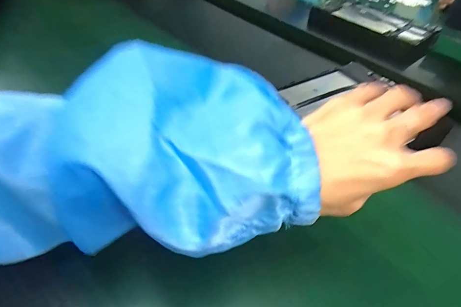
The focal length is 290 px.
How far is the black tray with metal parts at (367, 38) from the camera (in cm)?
65.7
